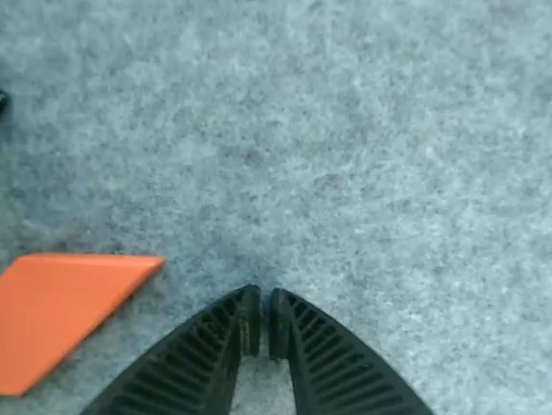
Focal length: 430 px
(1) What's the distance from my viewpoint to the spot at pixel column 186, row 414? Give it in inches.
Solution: About 3.1 in
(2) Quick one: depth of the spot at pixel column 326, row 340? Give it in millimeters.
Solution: About 96 mm
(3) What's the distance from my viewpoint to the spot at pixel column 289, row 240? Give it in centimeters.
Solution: About 11.5 cm
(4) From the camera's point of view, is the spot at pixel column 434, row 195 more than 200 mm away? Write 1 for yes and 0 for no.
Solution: 0
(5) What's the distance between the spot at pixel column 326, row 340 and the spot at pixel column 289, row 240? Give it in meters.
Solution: About 0.029 m
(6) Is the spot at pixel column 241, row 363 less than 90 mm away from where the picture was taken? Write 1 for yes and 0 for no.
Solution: 0
